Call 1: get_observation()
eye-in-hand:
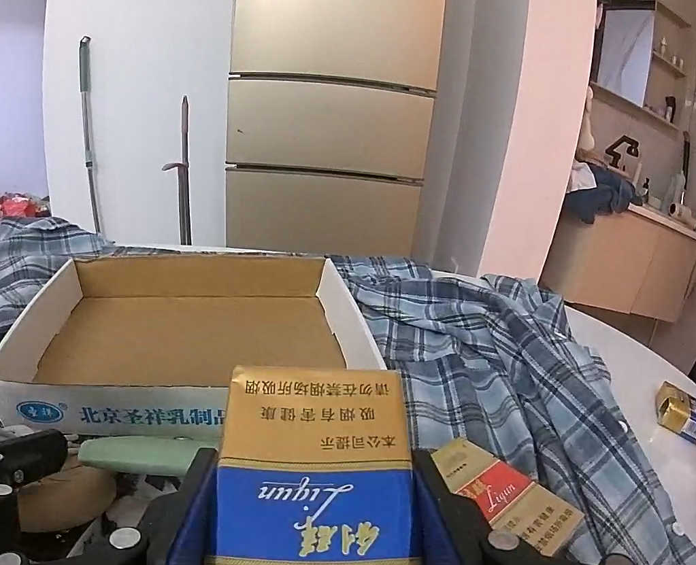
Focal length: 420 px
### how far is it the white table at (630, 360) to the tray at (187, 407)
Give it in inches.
17.6 in

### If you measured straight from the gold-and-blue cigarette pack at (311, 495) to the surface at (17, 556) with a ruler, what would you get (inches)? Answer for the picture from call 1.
2.8 in

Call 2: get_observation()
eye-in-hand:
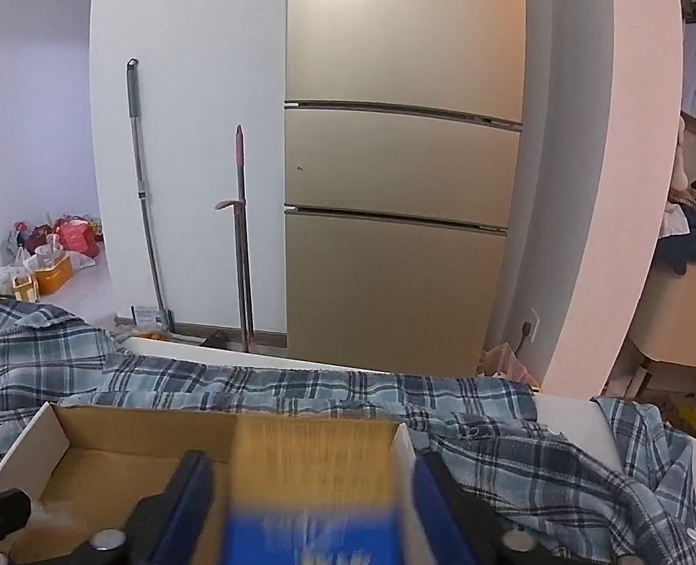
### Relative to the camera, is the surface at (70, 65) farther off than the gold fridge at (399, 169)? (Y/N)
Y

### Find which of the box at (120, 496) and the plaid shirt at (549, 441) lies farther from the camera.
the plaid shirt

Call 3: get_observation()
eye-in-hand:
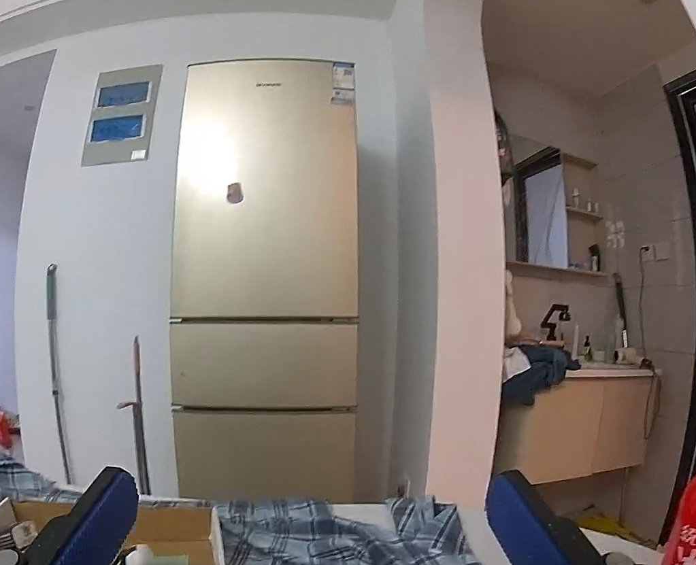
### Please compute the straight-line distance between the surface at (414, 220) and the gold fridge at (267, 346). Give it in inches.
29.0 in

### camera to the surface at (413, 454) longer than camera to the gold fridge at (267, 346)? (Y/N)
Y

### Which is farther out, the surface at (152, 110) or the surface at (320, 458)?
the surface at (152, 110)

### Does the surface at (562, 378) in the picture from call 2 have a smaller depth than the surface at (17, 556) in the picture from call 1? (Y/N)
N

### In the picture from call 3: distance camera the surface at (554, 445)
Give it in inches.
50.0 in

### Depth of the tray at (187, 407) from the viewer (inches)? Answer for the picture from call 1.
7.9 in

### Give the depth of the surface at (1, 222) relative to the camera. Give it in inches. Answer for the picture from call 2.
81.8 in

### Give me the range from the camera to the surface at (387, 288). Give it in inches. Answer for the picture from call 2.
39.6 in

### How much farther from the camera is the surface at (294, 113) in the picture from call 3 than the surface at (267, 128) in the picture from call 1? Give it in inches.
6.3 in

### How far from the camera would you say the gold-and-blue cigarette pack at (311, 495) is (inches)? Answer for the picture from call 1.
3.6 in

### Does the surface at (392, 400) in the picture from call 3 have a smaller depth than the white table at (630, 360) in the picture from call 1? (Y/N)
N

